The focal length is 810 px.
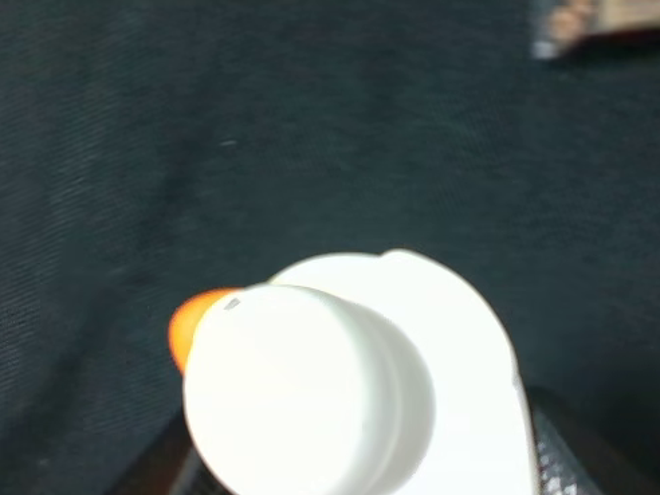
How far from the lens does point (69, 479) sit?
0.988ft

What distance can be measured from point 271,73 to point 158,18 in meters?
0.041

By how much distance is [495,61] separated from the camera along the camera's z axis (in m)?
0.259

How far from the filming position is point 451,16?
25.9cm

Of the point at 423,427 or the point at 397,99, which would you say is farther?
the point at 397,99

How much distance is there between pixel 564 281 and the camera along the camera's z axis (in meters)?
0.269

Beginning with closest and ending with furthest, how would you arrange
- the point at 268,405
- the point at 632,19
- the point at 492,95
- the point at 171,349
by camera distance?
the point at 268,405, the point at 632,19, the point at 492,95, the point at 171,349

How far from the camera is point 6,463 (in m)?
0.303

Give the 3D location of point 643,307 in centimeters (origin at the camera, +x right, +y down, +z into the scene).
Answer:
(10.3, 2.0, 26.7)

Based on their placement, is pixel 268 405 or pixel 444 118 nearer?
pixel 268 405

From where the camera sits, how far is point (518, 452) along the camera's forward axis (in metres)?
0.092

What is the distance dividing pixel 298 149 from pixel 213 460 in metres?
0.193

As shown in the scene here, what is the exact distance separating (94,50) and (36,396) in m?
0.125

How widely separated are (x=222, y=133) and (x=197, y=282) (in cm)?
5.3

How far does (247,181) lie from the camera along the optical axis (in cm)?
27.5

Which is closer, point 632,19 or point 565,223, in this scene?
point 632,19

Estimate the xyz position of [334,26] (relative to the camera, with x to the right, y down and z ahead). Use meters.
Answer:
(0.002, -0.072, 0.263)

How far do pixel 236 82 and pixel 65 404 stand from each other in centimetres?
13.2

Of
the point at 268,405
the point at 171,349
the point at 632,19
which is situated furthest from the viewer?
the point at 171,349

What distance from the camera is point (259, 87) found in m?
0.269

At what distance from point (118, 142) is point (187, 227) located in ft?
0.120

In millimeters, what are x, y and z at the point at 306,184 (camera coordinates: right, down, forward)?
(-8, -21, 273)

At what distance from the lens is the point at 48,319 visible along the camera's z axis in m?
0.291
